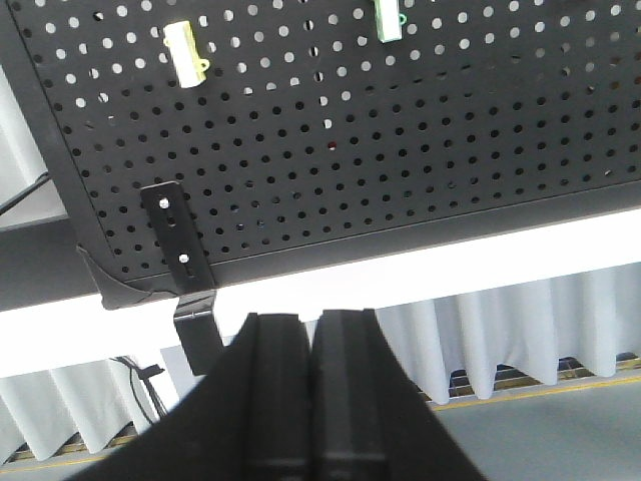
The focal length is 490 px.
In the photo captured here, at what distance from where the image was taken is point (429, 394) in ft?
4.346

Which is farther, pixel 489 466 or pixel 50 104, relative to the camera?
pixel 489 466

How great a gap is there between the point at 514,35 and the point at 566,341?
1219 millimetres

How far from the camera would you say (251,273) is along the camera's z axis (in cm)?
39.1

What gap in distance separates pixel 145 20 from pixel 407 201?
0.216 meters

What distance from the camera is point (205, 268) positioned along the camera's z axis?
1.263 feet

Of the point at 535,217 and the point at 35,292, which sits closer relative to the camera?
the point at 535,217

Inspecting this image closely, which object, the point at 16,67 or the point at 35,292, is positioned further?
the point at 35,292

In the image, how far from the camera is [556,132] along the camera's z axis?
1.138 ft

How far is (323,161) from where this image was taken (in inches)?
13.90

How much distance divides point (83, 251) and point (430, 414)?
14.10 inches

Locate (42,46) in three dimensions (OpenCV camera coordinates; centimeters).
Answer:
(-17.2, -11.1, 32.1)

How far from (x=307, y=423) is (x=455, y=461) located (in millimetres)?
23

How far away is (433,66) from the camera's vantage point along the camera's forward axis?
0.328m

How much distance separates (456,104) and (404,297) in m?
0.143

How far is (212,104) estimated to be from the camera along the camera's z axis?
335 mm

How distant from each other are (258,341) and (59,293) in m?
0.391

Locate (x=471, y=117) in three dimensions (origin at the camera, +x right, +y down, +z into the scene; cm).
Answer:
(11.3, -7.0, 34.3)

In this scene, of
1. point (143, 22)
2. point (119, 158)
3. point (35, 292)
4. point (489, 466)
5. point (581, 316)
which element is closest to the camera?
point (143, 22)

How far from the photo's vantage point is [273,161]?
1.157 ft

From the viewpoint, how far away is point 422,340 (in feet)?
4.103

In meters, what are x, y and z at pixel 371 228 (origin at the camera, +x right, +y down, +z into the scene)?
(0.048, 0.008, 0.375)

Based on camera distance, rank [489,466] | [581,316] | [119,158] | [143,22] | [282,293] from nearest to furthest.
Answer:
[143,22]
[119,158]
[282,293]
[489,466]
[581,316]
